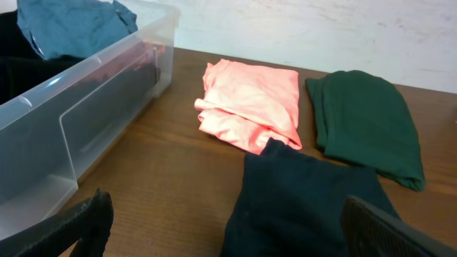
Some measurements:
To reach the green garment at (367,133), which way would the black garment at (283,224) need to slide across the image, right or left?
right
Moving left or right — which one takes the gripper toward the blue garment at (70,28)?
left
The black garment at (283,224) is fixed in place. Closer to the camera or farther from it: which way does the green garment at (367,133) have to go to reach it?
closer
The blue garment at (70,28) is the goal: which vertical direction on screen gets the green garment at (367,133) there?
up
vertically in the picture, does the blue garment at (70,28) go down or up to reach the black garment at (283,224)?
down
